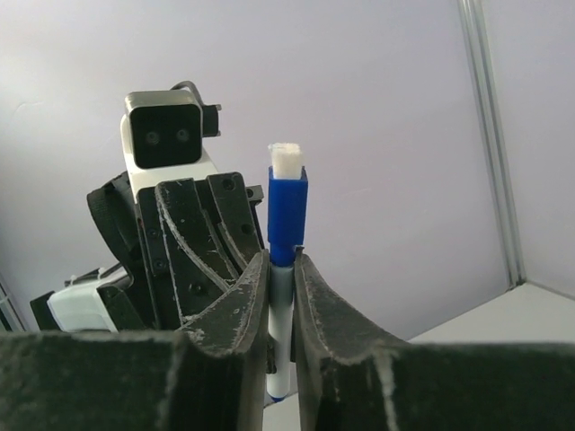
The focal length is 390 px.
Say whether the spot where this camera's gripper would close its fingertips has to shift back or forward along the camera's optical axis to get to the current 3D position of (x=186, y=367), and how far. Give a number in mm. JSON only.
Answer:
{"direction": "back", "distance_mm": 112}

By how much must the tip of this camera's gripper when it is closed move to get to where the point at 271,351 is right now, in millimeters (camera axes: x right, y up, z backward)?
(-4, -34, 5)

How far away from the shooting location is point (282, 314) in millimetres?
138

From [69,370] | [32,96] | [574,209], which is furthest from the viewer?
[574,209]

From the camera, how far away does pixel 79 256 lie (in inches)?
26.94

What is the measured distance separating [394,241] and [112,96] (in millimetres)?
628

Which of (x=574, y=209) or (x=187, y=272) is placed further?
(x=574, y=209)

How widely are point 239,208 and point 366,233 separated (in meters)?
0.647

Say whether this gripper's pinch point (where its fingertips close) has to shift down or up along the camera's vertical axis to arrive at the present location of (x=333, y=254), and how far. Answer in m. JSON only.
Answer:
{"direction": "down", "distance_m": 0.066}

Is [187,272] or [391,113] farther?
[391,113]

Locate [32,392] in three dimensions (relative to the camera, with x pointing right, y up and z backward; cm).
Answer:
(-2.0, -1.4, -3.1)

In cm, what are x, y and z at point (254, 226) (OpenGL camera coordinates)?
(-1.8, -0.6, -21.9)

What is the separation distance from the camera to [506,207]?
2.941ft

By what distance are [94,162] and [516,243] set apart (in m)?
0.925

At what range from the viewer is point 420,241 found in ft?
2.864

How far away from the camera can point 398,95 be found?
800mm

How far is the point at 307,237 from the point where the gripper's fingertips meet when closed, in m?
0.652

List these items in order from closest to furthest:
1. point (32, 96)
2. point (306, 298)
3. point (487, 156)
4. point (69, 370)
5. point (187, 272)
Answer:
point (69, 370) → point (306, 298) → point (187, 272) → point (32, 96) → point (487, 156)

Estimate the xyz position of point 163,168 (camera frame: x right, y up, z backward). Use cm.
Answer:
(-7.6, 2.9, -23.9)

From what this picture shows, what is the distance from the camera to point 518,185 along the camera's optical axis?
2.805 ft

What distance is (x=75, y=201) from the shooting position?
0.668 metres

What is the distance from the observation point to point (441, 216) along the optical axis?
0.878 meters

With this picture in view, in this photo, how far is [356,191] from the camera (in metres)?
0.811

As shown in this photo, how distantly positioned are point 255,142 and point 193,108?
0.515 metres

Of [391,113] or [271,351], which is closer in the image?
[271,351]

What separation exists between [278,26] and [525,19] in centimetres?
45.9

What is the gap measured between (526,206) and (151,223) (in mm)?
882
